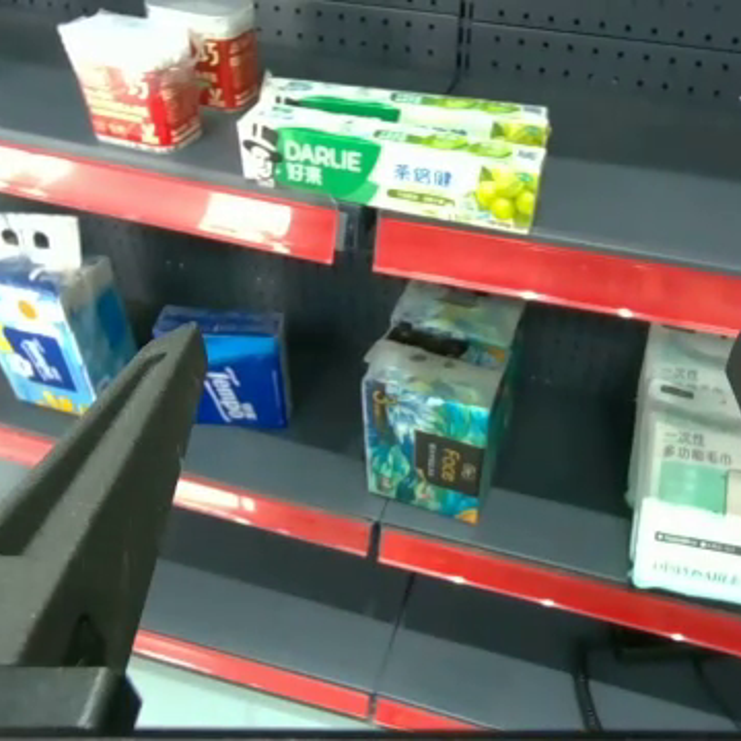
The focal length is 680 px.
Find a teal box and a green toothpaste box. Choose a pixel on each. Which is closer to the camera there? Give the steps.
Teal box: at (48, 311), depth ≈ 75.7 cm
Green toothpaste box: at (470, 116), depth ≈ 51.1 cm
Depths: 51.1 < 75.7
Closer to the camera: green toothpaste box
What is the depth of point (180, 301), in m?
1.037
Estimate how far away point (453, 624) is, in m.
1.066
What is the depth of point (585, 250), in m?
0.474
